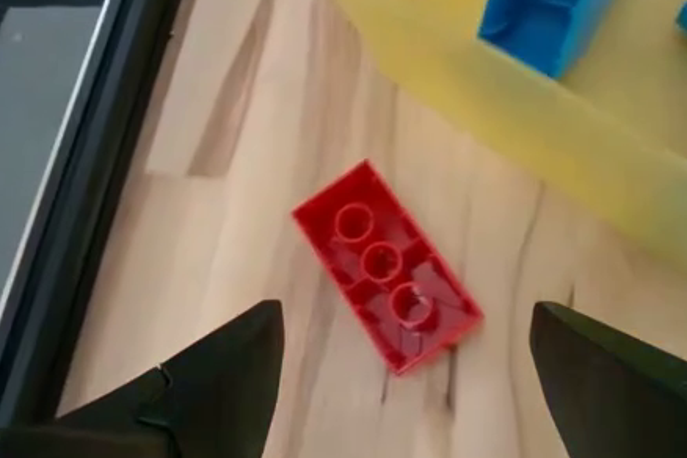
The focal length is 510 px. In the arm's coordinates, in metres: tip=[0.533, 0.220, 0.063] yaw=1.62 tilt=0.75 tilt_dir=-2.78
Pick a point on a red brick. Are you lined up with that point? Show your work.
Red brick: at (388, 265)
Spot straight below the gripper: (442, 352)
Offset right in the picture ~ -0.015 m
Offset up in the picture ~ 0.026 m
Picture right, in the arm's axes = (cos(yaw), sin(yaw)) = (cos(1.62), sin(1.62)) = (-0.049, 0.999)
Picture up, in the arm's axes = (-sin(yaw), cos(yaw)) = (-0.999, -0.049)
Move = offset right * picture right + offset up * picture up = -0.015 * (-0.049, 0.999) + 0.026 * (-0.999, -0.049) = (-0.025, -0.016) m
Target = tip + move = (0.533, 0.220) + (-0.025, -0.016) = (0.508, 0.204) m
Length of the move = sqrt((-0.025)**2 + (-0.016)**2) = 0.030 m
Lined up (within 0.02 m)? 0.030 >= 0.02, so no
